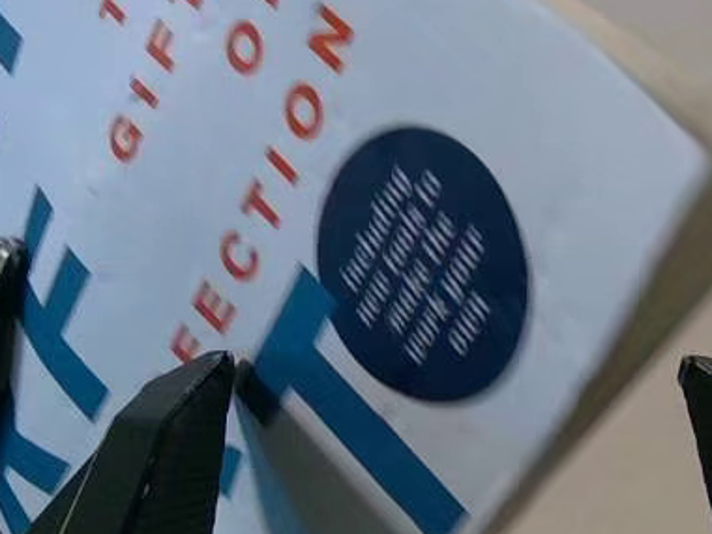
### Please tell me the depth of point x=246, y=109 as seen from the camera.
It's roughly 10.6 cm from the lens.

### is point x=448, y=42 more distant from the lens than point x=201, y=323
No

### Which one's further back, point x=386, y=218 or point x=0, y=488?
I think point x=0, y=488.

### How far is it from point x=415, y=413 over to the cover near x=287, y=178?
My estimate is 3.5 cm.

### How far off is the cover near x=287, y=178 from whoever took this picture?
Roughly 10.2 cm.

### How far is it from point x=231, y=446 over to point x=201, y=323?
About 1.9 cm, straight-line.

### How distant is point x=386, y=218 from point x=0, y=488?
Somewhere around 10.9 cm.

